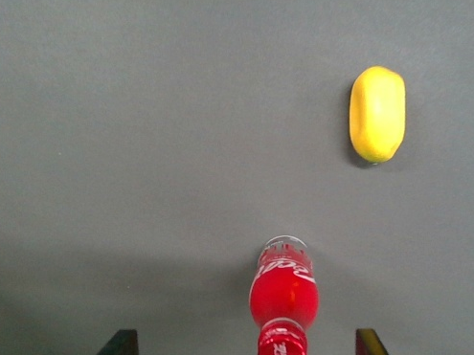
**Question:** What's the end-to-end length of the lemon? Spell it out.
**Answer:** Eight centimetres.

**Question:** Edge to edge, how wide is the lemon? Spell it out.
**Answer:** Five centimetres.

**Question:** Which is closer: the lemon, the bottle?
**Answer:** The bottle.

